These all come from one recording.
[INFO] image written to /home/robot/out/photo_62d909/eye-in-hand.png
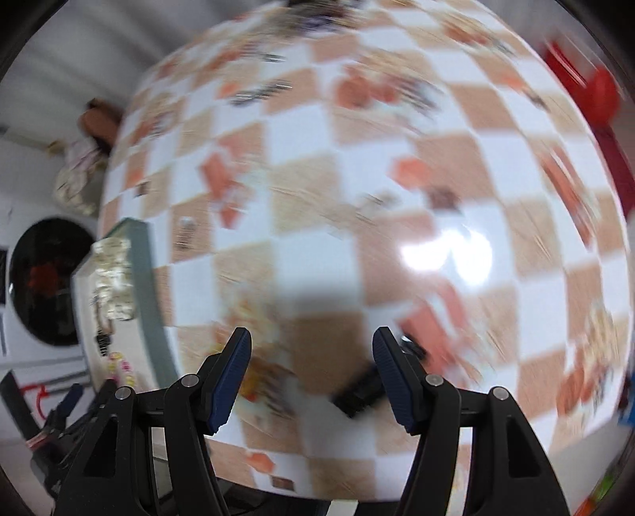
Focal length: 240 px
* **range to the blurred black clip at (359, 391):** 16.6 cm.
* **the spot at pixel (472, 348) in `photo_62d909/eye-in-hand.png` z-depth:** 14.7 cm.
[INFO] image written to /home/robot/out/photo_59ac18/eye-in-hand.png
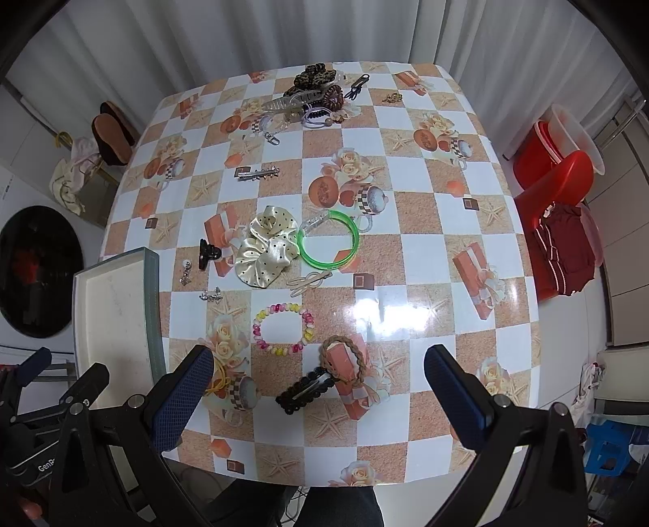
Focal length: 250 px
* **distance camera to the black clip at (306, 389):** 26.4 cm.
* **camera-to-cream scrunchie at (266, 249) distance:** 29.7 cm.
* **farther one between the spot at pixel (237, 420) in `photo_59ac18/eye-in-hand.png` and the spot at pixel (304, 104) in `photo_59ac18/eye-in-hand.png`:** The spot at pixel (304, 104) in `photo_59ac18/eye-in-hand.png`.
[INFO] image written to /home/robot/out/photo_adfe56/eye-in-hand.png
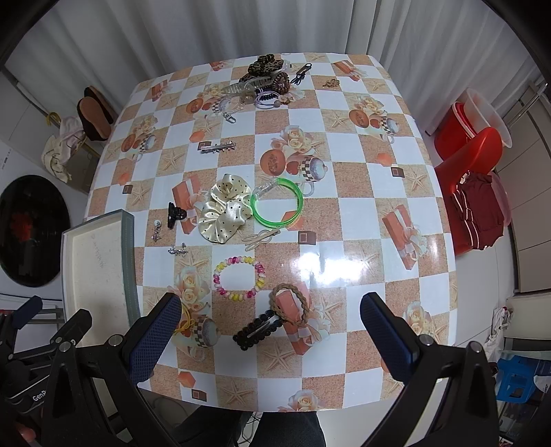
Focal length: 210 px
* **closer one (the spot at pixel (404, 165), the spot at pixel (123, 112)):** The spot at pixel (404, 165).
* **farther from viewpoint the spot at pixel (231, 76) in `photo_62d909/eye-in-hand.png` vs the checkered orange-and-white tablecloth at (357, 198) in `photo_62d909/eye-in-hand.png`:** The spot at pixel (231, 76) in `photo_62d909/eye-in-hand.png`.
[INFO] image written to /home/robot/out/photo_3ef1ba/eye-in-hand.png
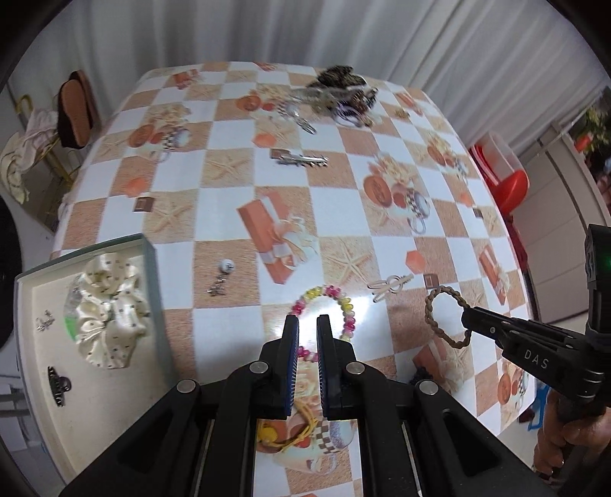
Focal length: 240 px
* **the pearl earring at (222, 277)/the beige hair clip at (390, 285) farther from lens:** The beige hair clip.
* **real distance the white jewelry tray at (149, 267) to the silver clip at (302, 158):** 21.4 cm.
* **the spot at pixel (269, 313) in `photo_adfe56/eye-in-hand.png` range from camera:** 27.0 cm.
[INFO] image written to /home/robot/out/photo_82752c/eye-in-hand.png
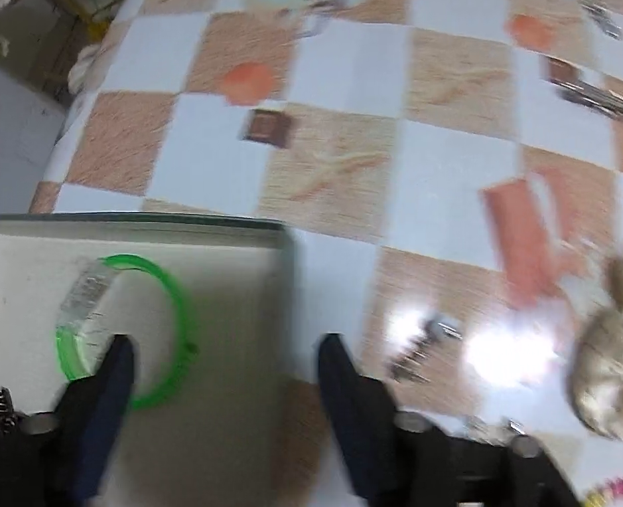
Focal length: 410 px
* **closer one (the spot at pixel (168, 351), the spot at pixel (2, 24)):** The spot at pixel (168, 351).
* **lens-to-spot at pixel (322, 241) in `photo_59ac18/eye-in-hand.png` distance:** 31.3 cm.
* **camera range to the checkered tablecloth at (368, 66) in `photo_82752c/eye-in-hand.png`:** 20.5 cm.
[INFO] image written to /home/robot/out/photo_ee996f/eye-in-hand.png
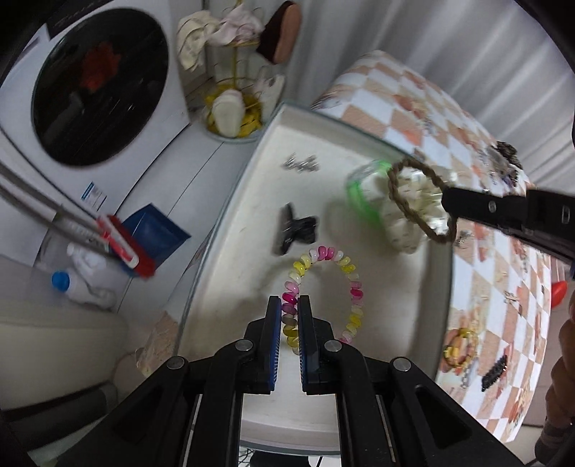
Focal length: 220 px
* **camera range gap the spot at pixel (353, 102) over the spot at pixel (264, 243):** 8.4 cm.
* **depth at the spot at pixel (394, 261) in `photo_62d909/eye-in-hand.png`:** 17.0 cm.
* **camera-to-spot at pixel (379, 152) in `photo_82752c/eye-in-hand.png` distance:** 19.3 cm.
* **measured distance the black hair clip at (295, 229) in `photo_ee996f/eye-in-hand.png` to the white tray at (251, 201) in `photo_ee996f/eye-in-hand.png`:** 4.8 cm.
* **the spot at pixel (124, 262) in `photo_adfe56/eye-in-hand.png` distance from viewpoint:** 28.1 cm.
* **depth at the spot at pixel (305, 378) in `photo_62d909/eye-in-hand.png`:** 18.2 cm.
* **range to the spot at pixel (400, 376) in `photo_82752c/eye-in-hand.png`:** 17.1 cm.
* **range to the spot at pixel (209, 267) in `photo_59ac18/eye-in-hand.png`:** 31.8 cm.
